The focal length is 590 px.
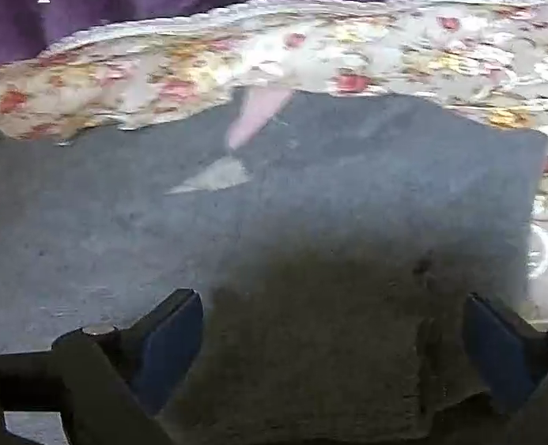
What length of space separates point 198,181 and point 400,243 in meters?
0.101

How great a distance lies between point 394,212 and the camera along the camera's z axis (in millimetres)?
218

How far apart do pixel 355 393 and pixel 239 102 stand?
0.621ft

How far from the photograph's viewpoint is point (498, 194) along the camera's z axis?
0.210m

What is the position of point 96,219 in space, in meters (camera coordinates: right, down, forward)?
(-0.080, 0.000, 0.257)

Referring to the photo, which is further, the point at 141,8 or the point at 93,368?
the point at 141,8

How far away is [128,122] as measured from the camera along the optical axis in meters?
0.331

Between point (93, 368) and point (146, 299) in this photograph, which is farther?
point (146, 299)

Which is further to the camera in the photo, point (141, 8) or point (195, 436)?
point (141, 8)

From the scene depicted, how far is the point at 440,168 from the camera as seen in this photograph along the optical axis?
22.9cm

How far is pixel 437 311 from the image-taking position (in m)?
0.178

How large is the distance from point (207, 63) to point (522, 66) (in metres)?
0.191

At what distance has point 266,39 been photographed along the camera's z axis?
1.199ft

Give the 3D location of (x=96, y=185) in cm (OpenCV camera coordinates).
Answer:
(-8.7, -1.7, 27.9)

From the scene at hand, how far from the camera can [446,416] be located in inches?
5.94

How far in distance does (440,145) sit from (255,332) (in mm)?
115

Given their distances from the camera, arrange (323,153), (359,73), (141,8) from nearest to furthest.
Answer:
(323,153) < (359,73) < (141,8)

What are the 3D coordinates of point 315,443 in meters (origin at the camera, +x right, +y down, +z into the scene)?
(0.010, 0.060, 0.152)

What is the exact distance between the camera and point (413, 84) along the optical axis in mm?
315

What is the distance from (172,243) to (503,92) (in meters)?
0.187

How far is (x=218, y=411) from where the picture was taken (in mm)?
167

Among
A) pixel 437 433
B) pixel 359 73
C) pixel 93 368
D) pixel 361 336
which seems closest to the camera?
pixel 93 368

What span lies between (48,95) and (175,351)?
1.031 feet
